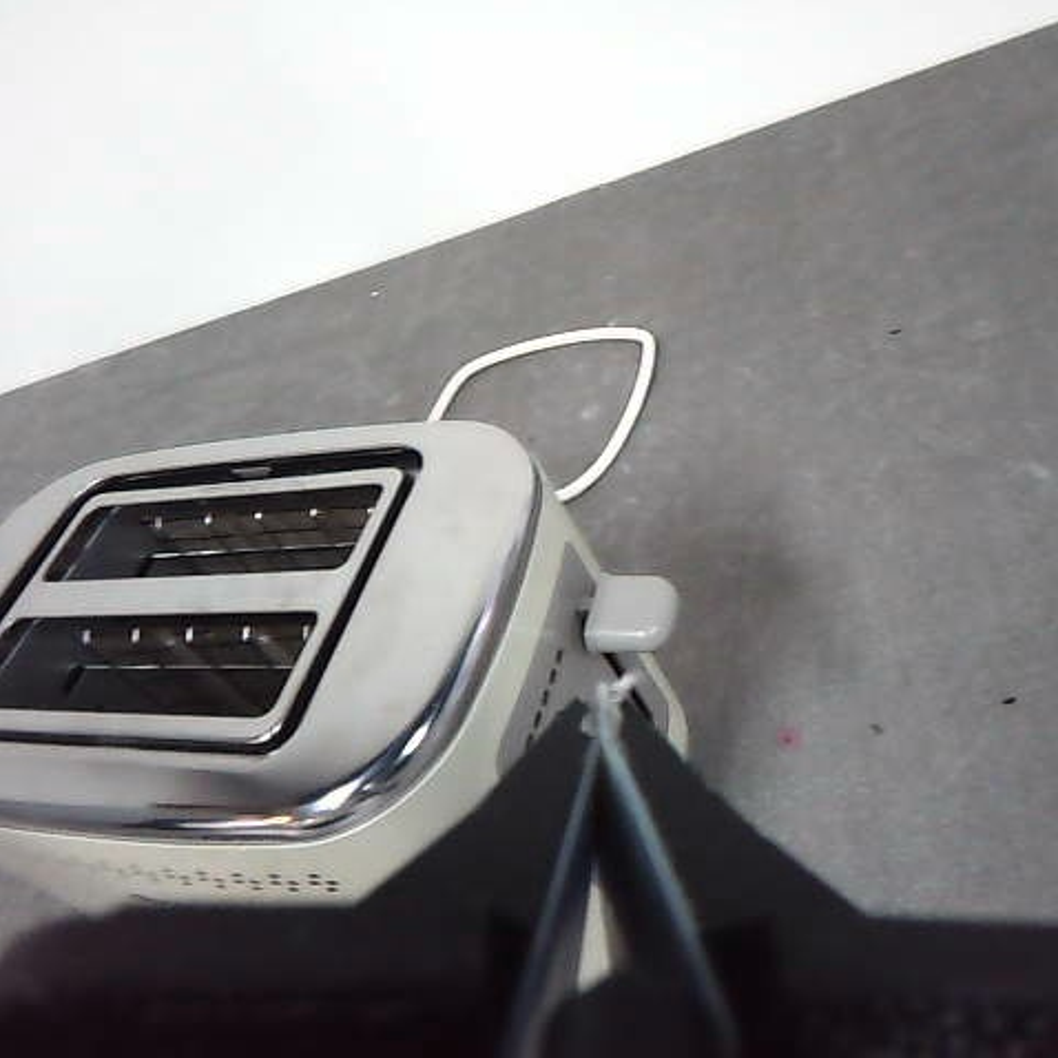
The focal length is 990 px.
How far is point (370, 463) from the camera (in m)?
0.334
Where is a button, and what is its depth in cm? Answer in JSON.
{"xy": [627, 609], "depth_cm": 32.2}
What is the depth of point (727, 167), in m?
0.731
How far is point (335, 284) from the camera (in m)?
0.828
